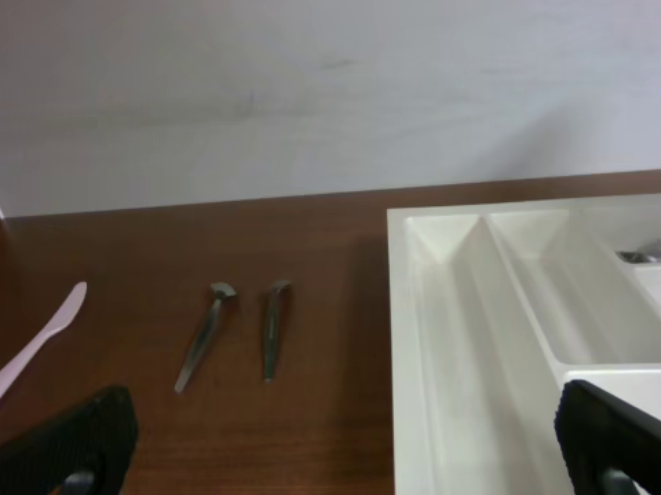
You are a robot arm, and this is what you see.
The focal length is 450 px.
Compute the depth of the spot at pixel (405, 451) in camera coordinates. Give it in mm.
207 millimeters.
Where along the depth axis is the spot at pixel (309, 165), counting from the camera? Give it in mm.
613 millimeters.
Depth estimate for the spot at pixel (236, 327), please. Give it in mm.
389 millimeters.
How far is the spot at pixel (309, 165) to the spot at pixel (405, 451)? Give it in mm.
460 millimeters.
